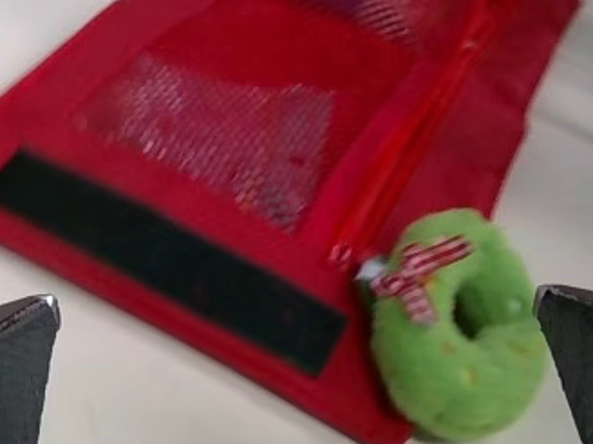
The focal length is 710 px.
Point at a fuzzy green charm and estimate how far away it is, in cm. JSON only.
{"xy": [461, 372], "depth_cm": 17.6}
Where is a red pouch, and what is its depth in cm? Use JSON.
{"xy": [237, 136], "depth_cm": 24.7}
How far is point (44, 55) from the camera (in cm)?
26.7
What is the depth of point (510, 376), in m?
0.180
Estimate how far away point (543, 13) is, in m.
0.357
